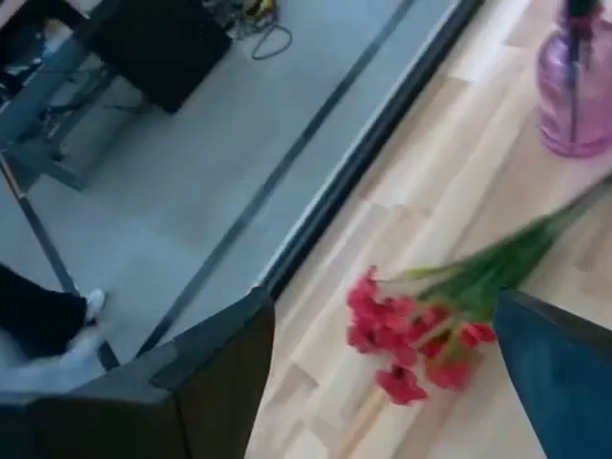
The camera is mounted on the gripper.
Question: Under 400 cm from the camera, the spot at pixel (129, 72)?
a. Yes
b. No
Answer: a

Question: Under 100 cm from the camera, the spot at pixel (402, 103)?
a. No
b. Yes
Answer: b

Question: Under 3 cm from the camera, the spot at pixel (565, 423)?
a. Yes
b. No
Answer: b

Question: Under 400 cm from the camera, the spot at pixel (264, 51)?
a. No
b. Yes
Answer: b

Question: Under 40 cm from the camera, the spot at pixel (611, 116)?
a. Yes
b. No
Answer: a

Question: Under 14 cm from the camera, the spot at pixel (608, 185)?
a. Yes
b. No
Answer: b

